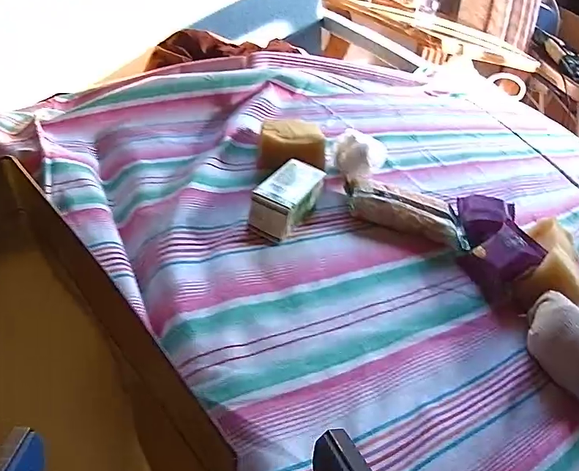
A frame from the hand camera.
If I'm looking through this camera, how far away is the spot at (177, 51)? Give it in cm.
About 69.8 centimetres.
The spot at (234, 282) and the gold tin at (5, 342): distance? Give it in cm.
About 14.7 centimetres.
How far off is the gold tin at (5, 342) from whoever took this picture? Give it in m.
About 0.218 metres.
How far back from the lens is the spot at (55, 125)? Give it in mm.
About 407 millimetres.
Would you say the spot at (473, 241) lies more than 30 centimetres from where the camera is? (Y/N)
Y.
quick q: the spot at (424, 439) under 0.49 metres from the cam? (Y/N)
Y.
